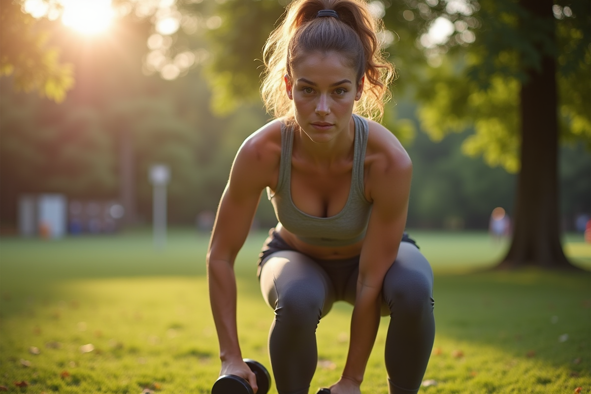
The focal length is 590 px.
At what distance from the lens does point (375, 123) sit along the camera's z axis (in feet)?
9.43

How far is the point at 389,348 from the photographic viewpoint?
8.80 feet

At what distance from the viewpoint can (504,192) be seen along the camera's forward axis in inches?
1613

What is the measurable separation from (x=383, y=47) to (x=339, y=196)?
856 millimetres

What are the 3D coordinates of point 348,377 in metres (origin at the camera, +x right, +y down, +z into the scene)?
(0.25, 0.84, 2.75)

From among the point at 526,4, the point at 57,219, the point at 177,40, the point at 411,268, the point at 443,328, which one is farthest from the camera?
the point at 177,40

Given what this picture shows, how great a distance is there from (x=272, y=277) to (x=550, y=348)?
9.97 feet

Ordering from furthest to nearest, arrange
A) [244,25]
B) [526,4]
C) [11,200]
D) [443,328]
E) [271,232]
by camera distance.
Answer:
1. [11,200]
2. [244,25]
3. [526,4]
4. [443,328]
5. [271,232]

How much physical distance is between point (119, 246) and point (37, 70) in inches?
627

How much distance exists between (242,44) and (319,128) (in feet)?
37.4

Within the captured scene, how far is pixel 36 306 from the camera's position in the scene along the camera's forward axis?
7.63m

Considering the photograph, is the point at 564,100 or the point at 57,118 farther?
the point at 57,118

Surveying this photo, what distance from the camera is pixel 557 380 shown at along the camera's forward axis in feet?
12.1

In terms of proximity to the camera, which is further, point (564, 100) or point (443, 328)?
point (564, 100)

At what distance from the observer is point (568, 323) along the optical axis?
5.99 m

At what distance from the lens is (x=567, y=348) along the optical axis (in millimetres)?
4715

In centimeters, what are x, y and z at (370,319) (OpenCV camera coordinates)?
(35, 58, 277)

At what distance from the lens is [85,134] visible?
116 ft

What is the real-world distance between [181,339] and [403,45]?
31.1ft

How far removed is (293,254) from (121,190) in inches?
1447

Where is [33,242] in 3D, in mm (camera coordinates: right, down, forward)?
(-10626, 1846, 23781)

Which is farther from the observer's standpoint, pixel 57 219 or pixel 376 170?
pixel 57 219

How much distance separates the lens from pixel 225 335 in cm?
280
